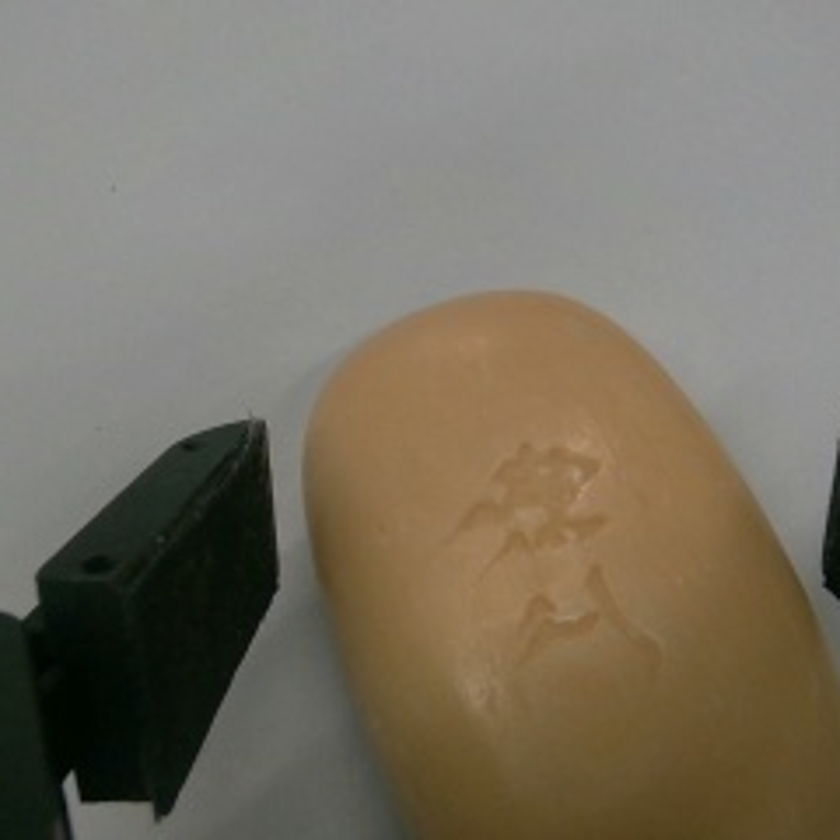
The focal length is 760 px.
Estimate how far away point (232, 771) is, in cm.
10.6
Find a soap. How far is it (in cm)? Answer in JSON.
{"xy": [579, 586], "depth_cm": 7.9}
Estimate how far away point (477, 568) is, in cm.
8.1
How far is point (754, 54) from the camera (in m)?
0.162
